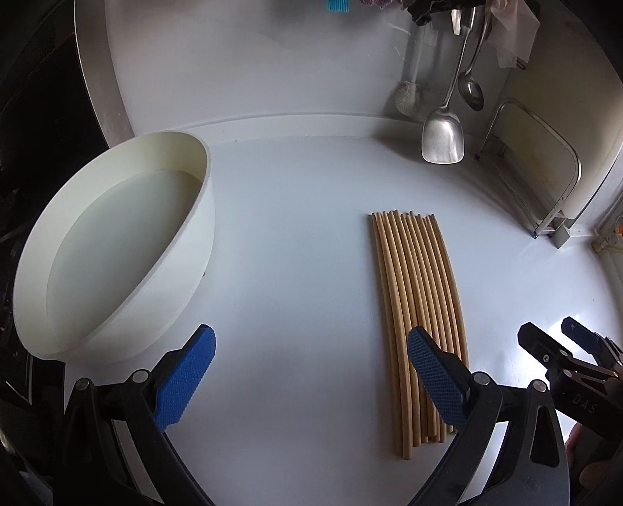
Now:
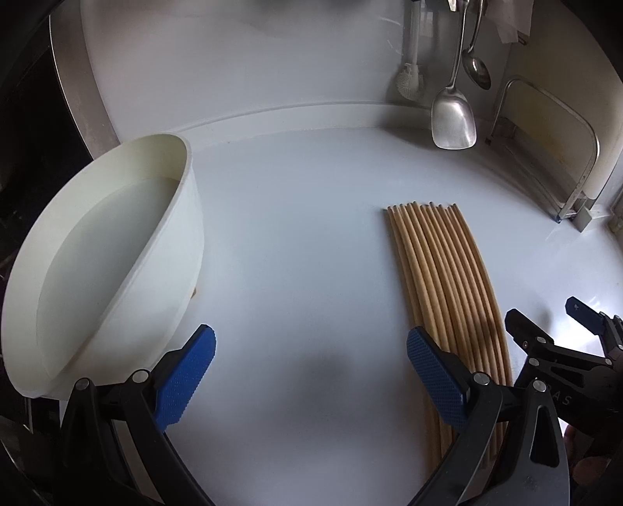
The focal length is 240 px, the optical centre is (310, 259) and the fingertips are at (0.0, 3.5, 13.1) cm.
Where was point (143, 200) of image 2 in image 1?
[156, 189]
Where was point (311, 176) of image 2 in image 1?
[309, 181]
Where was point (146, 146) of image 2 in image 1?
[163, 141]
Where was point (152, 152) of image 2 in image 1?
[167, 147]
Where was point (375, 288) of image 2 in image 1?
[355, 289]
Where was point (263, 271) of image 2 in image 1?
[260, 268]
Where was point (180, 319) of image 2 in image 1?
[182, 310]
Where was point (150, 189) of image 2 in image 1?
[163, 180]
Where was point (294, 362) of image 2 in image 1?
[282, 358]
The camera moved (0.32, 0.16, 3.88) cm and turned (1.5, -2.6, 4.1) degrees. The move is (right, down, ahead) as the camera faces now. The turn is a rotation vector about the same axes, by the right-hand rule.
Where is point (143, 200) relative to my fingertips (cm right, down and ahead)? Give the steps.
In image 1: (156, 189)
Lens distortion: too large to triangulate
Depth by eye ≈ 21.3 cm
Right of the camera ≈ -18.6 cm
Down from the camera ≈ -6.6 cm
Offset = (right, down, depth) − fingertips = (-18.6, -6.6, 21.3) − (0.0, 3.5, 13.1) = (-18.6, -10.1, 8.2) cm
Would closing now pinch that exact spot? no
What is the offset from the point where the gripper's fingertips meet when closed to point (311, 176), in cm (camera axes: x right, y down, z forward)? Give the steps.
In image 1: (309, 181)
Lens distortion: small
Corrected for the turn = (309, 181) rotated by (-1.5, 2.6, -4.1) degrees = (315, 188)
Disparity in y = 188 − 176 = 12 px
Pixels from centre = 188 − 259 = -71 px
Depth = (focal length × move down − pixels from centre × move ahead) ÷ disparity = (240 × 0.16 − (-71) × 3.88) ÷ 12 = (38.4 − (-275.48)) ÷ 12 = 313.88 ÷ 12 = 26.2 cm
Right of the camera ≈ 0.1 cm
Down from the camera ≈ -9.4 cm
Offset = (right, down, depth) − fingertips = (0.1, -9.4, 26.2) − (0.0, 3.5, 13.1) = (0.1, -12.9, 13.1) cm
Would closing now pinch that exact spot? no
